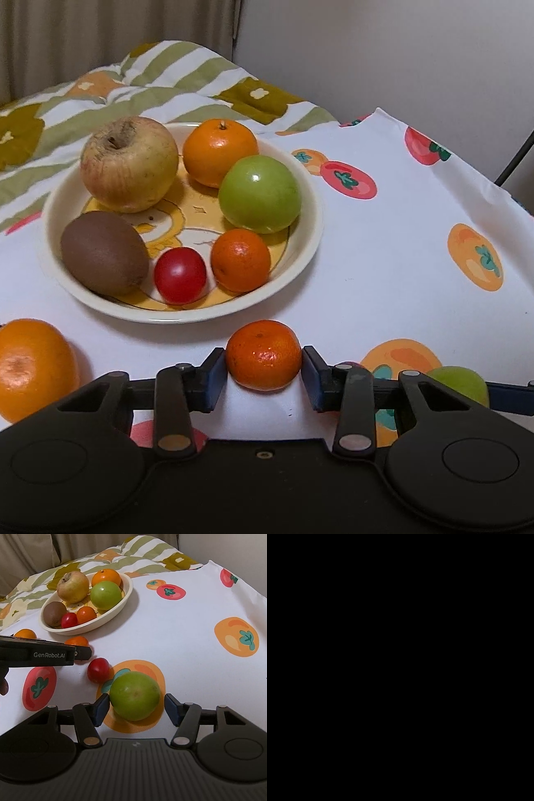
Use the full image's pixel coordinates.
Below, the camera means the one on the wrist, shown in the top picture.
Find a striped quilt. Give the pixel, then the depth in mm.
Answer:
(22, 136), 517 mm

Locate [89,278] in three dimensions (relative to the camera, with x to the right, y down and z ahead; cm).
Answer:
(-9.9, 0.5, 15.0)

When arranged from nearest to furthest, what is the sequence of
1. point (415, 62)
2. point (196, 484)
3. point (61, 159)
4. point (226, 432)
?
point (196, 484) < point (226, 432) < point (61, 159) < point (415, 62)

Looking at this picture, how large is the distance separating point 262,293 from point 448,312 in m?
0.166

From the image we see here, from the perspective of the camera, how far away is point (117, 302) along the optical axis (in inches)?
6.57

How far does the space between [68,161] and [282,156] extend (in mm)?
524

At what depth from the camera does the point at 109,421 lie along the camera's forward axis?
0.067m

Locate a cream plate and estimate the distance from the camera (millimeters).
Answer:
[171, 319], 142 millimeters

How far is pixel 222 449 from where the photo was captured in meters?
0.059

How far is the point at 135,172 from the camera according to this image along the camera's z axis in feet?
0.579

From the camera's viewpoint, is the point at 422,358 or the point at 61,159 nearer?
the point at 422,358

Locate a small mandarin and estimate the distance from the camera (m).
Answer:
(241,259), 0.171 m

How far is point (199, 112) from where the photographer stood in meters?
0.635

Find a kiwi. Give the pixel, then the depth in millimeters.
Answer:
(104, 253), 154 millimeters

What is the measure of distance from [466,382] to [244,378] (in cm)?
12.4

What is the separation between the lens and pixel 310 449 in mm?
59

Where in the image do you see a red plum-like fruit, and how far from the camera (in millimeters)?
(180,275), 164 millimeters

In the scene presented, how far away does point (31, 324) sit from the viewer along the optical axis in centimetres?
12.1

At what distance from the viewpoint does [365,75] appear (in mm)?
775

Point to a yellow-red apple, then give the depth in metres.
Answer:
(130,164), 0.173 metres

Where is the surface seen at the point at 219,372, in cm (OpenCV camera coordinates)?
(-2.1, 4.7, 13.1)

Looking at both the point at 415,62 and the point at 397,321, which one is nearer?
the point at 397,321

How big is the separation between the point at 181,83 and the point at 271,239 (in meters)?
0.831
